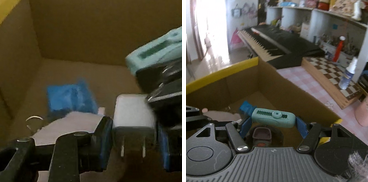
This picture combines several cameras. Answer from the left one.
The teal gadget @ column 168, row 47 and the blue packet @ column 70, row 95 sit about 11.0 centimeters from each other.
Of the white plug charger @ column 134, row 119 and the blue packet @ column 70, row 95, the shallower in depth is the white plug charger.
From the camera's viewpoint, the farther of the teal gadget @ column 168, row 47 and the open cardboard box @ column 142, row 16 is the open cardboard box.
